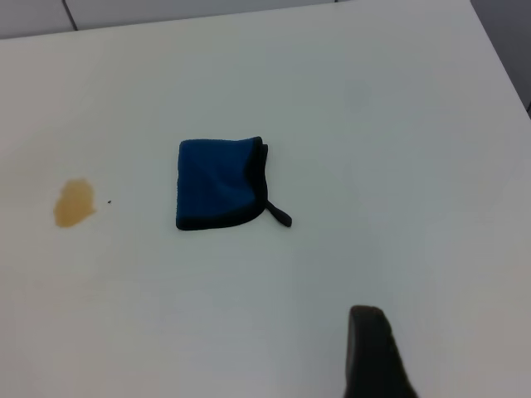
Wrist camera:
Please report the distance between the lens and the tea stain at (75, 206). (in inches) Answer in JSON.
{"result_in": 23.7}
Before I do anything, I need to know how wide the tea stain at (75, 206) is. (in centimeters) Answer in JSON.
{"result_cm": 4.4}
